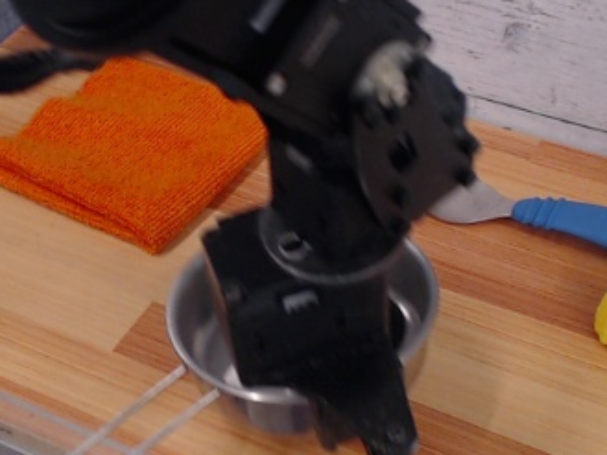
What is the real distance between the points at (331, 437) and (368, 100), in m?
0.152
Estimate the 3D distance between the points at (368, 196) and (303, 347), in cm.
7.2
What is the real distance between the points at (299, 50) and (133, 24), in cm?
4.6
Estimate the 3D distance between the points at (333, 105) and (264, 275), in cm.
7.7
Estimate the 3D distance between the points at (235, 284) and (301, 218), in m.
0.025
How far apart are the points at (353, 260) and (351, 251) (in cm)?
0.5
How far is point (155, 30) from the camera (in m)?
0.177
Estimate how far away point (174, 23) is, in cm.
17.7
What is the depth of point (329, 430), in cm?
35.5
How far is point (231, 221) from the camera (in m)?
0.310
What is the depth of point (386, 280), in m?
0.313
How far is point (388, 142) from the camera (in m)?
0.255
